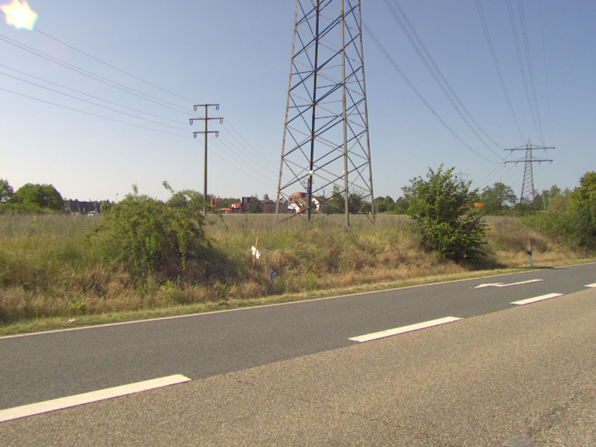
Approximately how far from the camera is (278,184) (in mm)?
40130

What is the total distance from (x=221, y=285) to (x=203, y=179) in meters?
57.5

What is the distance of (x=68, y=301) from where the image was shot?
9714mm

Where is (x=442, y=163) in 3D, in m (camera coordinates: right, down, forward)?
(7.11, -2.85, 24.84)

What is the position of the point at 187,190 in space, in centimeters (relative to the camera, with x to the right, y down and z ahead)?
(-321, -92, 1352)

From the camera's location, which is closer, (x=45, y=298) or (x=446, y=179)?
(x=45, y=298)

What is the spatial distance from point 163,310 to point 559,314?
309 inches

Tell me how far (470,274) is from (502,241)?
46.6ft

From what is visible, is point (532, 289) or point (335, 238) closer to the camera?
point (532, 289)

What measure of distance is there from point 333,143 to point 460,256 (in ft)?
74.9

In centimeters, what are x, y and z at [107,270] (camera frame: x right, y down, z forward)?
(-472, 112, 1141)

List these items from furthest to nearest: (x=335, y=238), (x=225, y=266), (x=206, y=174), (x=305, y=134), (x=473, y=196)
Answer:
1. (x=206, y=174)
2. (x=305, y=134)
3. (x=473, y=196)
4. (x=335, y=238)
5. (x=225, y=266)

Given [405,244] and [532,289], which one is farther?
[405,244]

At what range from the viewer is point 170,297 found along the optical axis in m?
11.1

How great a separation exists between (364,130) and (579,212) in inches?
783

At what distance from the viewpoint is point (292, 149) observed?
41.6 metres

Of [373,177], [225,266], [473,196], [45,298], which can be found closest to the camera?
[45,298]

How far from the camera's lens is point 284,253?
1618 centimetres

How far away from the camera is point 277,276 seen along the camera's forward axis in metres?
15.0

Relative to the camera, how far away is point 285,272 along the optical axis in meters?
15.3

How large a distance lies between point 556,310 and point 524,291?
3.59 m

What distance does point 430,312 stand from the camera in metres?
9.68

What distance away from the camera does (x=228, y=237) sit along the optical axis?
17336 mm
